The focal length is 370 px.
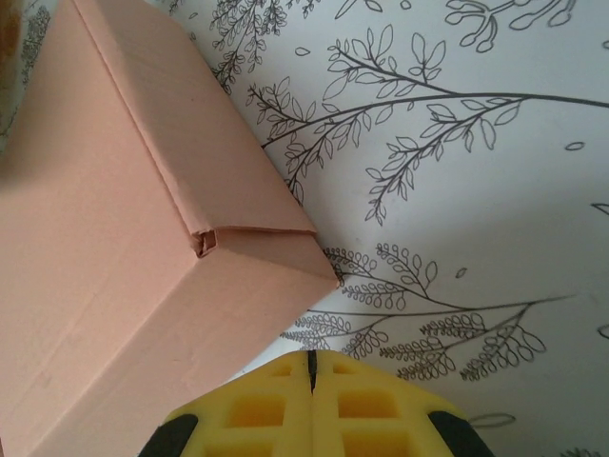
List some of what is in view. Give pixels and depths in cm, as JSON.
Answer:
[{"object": "box", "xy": [124, 248], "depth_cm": 8.6}]

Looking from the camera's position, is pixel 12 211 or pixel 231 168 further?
pixel 12 211

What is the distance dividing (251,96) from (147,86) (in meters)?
0.04

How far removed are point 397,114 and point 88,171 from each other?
82mm

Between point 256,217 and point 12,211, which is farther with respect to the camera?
point 12,211

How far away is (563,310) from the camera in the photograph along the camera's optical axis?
0.07 m

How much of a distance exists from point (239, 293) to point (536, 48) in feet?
0.27

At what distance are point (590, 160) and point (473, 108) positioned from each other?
0.084 ft

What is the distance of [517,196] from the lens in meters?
0.08

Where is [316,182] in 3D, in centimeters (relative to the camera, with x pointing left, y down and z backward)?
(-0.3, -1.3, -10.8)

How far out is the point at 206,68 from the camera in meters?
0.13

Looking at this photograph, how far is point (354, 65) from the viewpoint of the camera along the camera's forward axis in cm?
10.1

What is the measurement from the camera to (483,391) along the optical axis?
0.08m

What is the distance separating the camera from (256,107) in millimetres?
122

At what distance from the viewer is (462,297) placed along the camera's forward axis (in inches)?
3.35

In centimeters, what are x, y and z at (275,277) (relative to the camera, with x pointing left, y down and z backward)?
(0.8, 1.2, -8.8)

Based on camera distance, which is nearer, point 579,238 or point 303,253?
point 579,238

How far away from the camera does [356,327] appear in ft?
0.33
